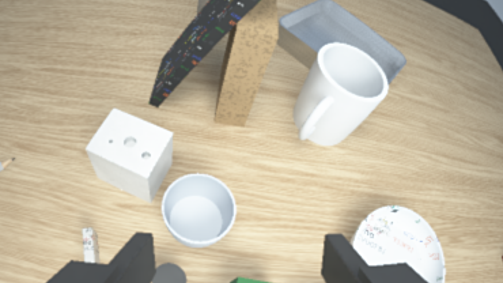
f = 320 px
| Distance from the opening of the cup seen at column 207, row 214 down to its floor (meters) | 0.037 |
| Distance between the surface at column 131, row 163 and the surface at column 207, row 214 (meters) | 0.090 |
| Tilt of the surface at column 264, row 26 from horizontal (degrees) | 1 |
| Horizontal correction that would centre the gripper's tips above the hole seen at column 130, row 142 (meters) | 0.132 |
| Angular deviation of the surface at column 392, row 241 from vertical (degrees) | 90 |
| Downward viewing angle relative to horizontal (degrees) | 55 |
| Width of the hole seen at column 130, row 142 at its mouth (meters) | 0.012 |
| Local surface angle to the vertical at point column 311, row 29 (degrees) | 90 |
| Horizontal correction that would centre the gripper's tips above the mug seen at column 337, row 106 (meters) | 0.242 |
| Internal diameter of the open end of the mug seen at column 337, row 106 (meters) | 0.074 |
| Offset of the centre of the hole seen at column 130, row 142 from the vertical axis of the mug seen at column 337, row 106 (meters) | 0.232 |
